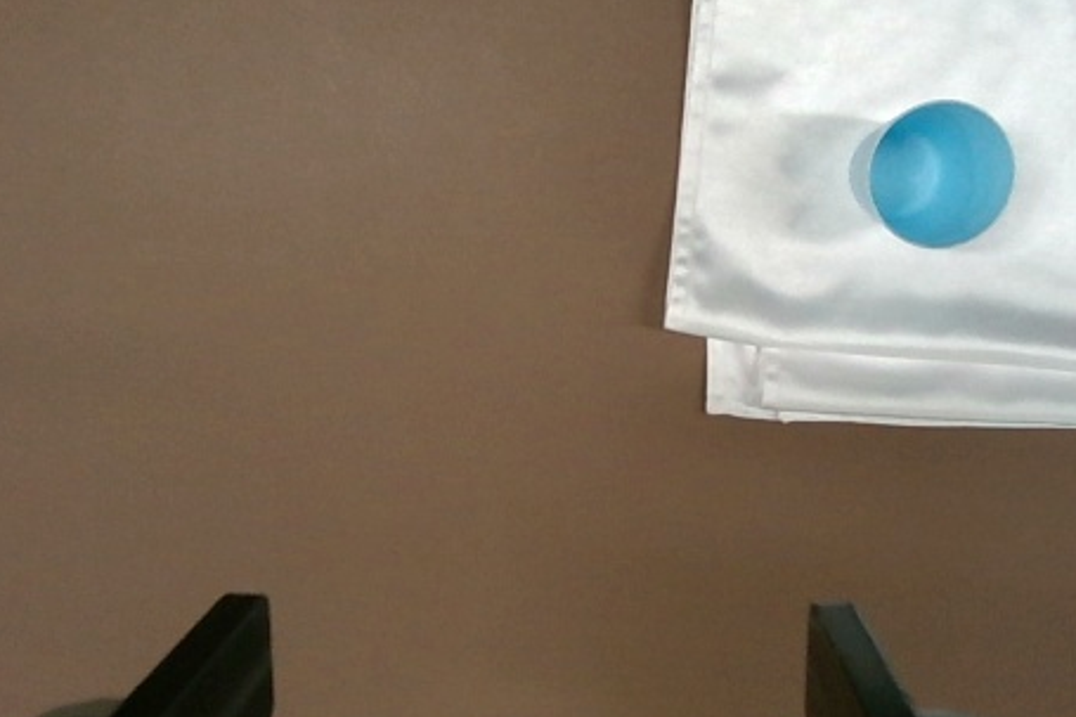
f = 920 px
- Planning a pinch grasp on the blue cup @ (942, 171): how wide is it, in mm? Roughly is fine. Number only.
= 72
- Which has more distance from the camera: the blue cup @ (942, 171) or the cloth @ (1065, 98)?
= cloth
